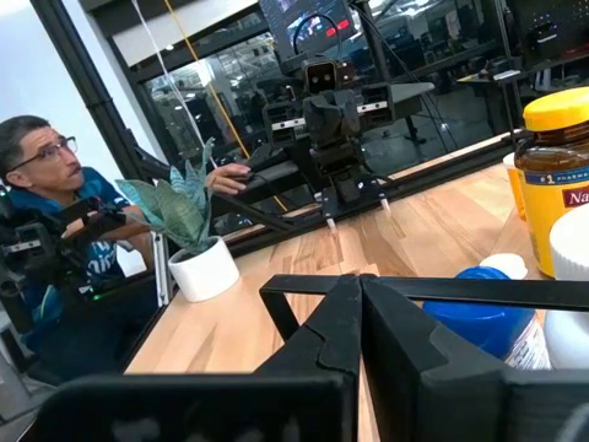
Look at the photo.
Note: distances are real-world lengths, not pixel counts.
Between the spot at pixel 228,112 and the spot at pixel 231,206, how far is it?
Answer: Approximately 296.5 centimetres.
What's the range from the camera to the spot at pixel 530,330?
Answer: Approximately 17.4 centimetres.
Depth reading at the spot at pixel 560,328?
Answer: Approximately 12.0 centimetres.
